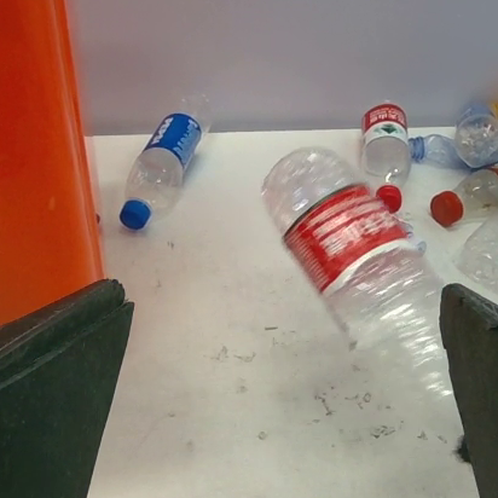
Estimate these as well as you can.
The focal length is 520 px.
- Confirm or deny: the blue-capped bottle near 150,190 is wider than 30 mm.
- yep
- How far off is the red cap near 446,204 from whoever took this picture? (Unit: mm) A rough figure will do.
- ~633 mm
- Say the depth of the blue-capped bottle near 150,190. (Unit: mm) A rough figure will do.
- ~609 mm
